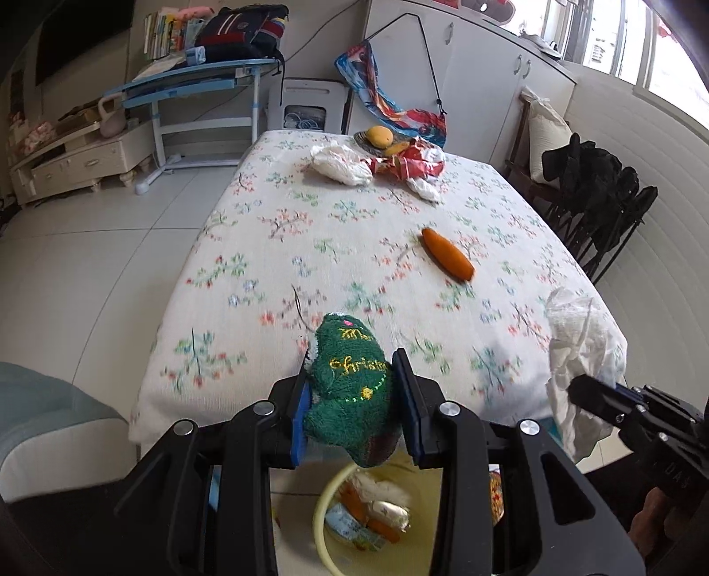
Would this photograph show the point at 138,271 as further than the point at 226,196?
Yes

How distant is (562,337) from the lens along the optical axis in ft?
0.393

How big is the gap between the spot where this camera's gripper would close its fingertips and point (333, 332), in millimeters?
25

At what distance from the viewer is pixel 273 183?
312 millimetres

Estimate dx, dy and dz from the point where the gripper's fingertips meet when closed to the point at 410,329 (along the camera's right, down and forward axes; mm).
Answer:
(42, -5, 63)

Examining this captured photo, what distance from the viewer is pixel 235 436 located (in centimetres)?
6.3

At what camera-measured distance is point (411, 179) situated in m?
0.342

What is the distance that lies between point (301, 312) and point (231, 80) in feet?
3.439

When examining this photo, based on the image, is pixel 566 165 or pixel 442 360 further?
pixel 566 165

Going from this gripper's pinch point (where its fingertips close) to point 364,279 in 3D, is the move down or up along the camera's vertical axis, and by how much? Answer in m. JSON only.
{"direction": "up", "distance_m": 0.041}

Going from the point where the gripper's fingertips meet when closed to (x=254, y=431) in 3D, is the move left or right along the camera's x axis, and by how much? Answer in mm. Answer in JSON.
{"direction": "left", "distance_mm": 28}

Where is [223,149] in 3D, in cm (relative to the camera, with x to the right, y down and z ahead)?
(-76.1, -81.7, 133.5)

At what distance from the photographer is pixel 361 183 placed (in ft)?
1.084

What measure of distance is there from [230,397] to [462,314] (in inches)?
7.19

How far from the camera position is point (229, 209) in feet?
0.852

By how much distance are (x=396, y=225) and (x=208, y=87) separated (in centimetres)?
102.1

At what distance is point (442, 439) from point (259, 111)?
57.38 inches

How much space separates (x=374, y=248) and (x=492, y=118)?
1372 millimetres

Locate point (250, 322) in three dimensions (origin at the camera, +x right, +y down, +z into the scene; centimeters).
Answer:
(-6.9, 2.4, 17.5)

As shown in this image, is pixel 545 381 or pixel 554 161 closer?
pixel 545 381

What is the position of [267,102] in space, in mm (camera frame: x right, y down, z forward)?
(-411, -896, 1054)

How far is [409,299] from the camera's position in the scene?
215mm

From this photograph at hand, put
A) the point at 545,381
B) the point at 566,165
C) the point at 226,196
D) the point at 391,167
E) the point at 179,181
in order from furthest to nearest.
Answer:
the point at 179,181 > the point at 566,165 > the point at 391,167 > the point at 226,196 > the point at 545,381

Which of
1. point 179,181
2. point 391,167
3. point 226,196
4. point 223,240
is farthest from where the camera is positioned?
point 179,181

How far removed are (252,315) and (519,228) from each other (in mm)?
376

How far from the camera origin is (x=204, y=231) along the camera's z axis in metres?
0.231

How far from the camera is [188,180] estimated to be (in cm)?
113.7
